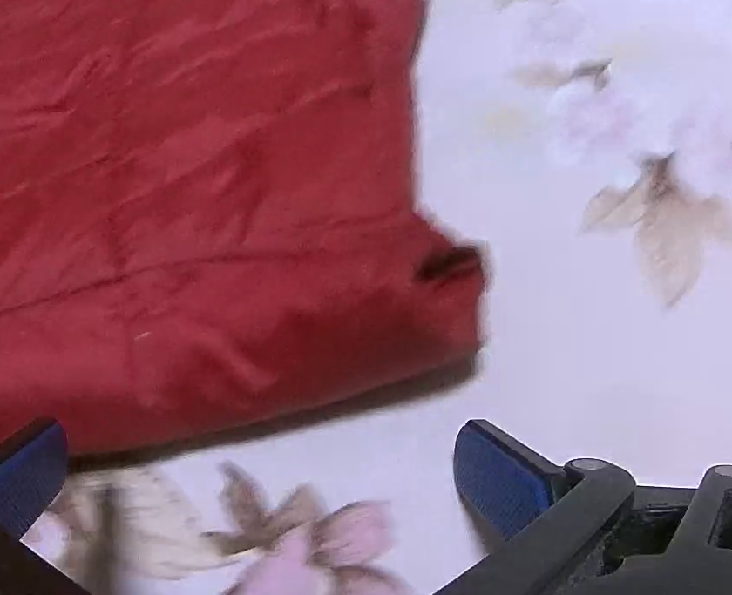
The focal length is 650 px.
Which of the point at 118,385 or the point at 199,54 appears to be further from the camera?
the point at 199,54

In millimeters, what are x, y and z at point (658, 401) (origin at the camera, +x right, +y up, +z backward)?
(76, -27, -155)

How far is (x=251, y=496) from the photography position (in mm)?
155

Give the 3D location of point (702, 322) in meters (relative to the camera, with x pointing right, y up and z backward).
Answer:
(0.094, -0.008, -0.164)

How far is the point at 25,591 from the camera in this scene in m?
0.06

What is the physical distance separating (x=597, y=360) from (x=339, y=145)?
102 mm

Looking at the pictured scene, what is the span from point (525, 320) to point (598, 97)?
0.318ft

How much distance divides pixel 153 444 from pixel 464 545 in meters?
0.09

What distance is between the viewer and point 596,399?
15.9 centimetres

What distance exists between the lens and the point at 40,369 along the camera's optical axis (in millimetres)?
157

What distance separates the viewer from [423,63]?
0.24m

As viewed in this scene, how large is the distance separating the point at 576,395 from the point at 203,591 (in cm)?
10.4

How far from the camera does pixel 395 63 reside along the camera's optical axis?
0.743 feet

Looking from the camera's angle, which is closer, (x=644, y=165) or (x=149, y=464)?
(x=149, y=464)

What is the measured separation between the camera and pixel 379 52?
0.23m

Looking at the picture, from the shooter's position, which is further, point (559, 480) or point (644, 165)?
point (644, 165)

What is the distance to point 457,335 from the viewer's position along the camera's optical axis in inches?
6.10

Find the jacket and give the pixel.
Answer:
(55, 190)
